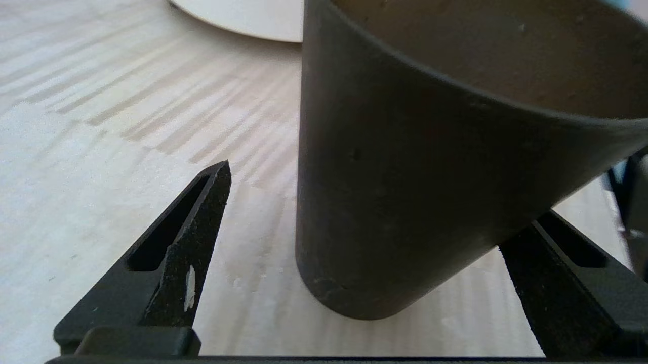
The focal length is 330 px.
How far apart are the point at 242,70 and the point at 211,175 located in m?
0.172

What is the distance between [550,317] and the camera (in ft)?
0.263

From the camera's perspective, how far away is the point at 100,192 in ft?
0.553

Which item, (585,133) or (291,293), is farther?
(291,293)

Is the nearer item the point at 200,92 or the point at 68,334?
the point at 68,334

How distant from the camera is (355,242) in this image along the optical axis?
90 mm

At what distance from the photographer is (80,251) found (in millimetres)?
147

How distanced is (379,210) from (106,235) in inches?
5.58

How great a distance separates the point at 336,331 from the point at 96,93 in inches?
8.56

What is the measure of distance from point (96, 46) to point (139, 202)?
0.169 metres

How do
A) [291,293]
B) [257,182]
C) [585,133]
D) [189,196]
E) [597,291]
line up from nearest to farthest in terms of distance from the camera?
[585,133]
[597,291]
[189,196]
[291,293]
[257,182]

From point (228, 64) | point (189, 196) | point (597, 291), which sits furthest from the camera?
point (228, 64)

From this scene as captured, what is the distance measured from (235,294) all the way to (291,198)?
0.060 meters

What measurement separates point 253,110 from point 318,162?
0.162m

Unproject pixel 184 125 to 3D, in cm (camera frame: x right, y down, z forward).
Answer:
(-9.1, -3.8, 20.9)

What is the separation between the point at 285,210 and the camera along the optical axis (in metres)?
0.176

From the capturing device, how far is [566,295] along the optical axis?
75 mm

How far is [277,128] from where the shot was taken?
0.219 metres

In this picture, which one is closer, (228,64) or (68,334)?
(68,334)

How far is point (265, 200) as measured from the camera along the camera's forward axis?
7.06 inches

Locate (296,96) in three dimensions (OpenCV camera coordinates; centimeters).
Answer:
(-2.1, -6.6, 24.4)

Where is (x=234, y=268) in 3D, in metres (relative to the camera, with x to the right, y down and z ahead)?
(-0.042, 0.039, 0.152)

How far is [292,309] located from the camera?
5.65 inches
